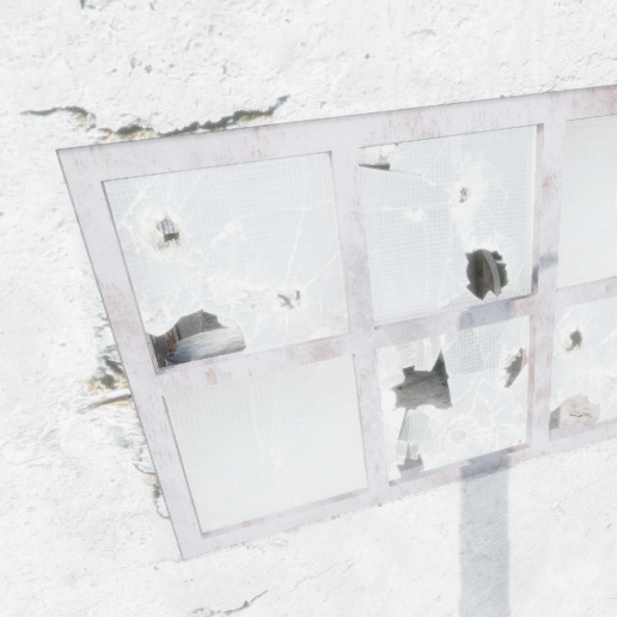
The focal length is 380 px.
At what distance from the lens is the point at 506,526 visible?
9.77 ft

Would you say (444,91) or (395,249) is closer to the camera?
(444,91)

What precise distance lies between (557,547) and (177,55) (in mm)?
4392

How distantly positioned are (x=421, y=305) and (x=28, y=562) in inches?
352

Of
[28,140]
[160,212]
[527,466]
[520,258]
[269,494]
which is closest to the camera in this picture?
[28,140]

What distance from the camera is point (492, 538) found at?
2.97 metres

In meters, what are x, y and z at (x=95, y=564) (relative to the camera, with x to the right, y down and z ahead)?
(-1.32, 1.59, 2.27)

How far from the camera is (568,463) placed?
117 inches

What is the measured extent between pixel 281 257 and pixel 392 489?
18268 mm

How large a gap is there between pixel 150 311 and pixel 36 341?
3.83 m

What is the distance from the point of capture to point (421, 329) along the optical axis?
246 cm

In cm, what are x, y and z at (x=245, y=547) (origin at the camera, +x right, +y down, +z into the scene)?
(-42, 161, 248)

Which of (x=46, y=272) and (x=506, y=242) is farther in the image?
(x=506, y=242)

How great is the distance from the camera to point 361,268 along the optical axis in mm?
2276

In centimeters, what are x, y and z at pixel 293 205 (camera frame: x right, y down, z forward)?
(-78, -526, 1998)

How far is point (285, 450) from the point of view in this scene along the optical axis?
7.76 metres

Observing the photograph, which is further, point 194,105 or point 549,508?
point 549,508

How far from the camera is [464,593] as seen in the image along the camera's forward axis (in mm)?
3048

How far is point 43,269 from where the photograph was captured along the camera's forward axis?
1.87 meters

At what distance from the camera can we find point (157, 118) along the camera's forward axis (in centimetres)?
185

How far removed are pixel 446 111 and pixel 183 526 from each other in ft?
9.69

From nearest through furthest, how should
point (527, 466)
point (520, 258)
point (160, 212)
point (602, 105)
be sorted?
point (602, 105) → point (527, 466) → point (160, 212) → point (520, 258)

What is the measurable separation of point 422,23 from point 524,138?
80.0 feet
